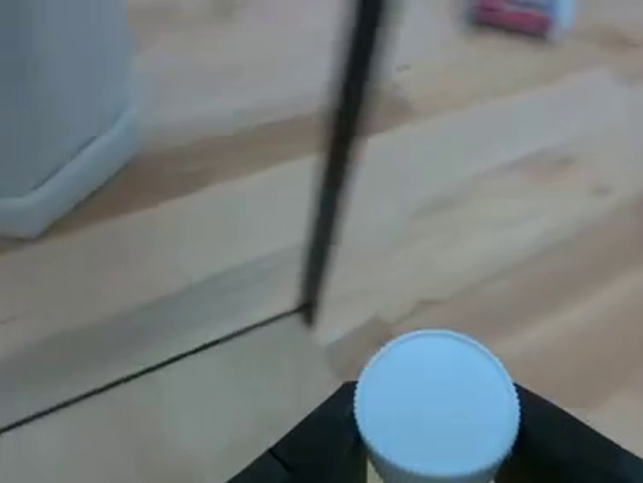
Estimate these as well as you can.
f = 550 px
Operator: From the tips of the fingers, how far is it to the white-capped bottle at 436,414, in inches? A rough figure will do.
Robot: 1 inch
